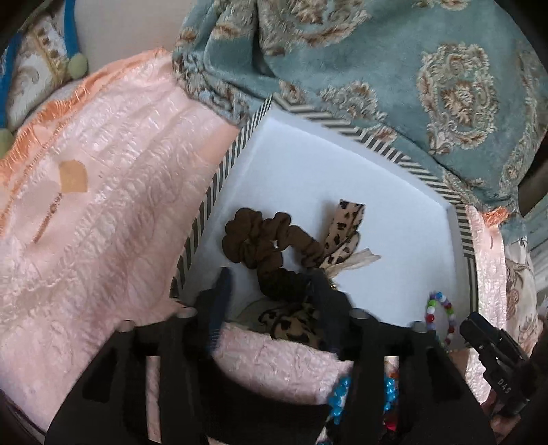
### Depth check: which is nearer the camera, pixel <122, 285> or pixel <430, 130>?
Pixel <122, 285>.

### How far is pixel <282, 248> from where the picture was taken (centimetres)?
14.5 cm.

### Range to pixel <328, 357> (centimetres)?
13.5 cm.

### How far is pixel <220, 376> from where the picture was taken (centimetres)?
11.1 cm.

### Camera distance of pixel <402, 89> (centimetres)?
22.9 cm.

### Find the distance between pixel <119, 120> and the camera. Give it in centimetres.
18.7 cm.

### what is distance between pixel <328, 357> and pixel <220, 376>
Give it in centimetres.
8.2 cm.

